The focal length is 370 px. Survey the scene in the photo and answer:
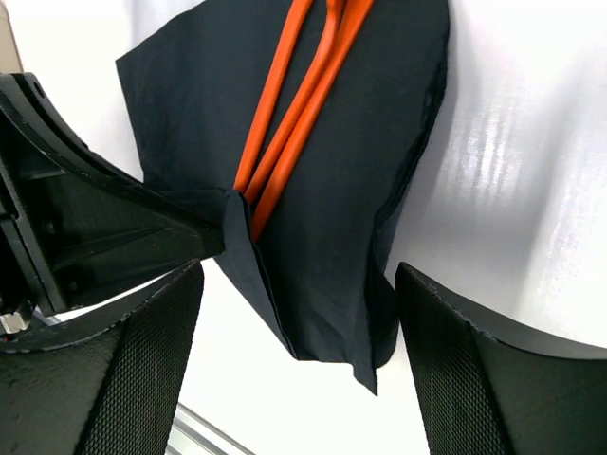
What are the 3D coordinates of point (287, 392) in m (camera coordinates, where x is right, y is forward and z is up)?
(-0.010, 0.214, -0.096)

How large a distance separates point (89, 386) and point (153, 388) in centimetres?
3.3

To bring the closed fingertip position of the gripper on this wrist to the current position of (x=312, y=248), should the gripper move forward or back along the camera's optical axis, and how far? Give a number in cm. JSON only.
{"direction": "forward", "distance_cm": 3.8}

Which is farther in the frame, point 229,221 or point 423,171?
point 229,221

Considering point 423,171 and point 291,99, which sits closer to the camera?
point 423,171

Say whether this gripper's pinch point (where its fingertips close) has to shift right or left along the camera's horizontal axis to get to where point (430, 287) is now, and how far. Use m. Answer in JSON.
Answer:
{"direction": "right", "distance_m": 0.043}

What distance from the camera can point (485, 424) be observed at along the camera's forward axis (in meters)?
0.079

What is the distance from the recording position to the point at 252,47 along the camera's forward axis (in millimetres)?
187

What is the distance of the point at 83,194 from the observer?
15.9 cm

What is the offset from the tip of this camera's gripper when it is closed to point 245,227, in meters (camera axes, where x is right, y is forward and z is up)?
(-0.027, 0.038, 0.018)

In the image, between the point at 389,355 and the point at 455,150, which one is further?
the point at 389,355

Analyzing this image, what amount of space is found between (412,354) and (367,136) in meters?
0.092

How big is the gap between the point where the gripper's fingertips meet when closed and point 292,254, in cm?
4.6

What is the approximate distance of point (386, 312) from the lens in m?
0.166

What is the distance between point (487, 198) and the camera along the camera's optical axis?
0.143 meters

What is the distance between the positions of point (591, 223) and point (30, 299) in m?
0.222

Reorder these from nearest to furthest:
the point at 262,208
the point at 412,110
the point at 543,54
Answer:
the point at 543,54 < the point at 412,110 < the point at 262,208

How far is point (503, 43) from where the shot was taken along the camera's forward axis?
132 mm

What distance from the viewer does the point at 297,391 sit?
0.689 feet

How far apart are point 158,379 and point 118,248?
0.089 metres

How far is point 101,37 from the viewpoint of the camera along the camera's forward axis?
9.83 inches

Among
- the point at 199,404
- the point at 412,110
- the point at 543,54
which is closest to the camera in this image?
the point at 543,54

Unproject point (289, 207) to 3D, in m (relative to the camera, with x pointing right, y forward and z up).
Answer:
(-0.008, 0.190, 0.010)

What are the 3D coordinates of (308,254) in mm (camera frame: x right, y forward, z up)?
(2, 189, -14)

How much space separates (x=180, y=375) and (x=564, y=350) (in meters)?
0.112

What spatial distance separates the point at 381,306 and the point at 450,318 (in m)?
0.070

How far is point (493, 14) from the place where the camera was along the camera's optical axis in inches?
5.19
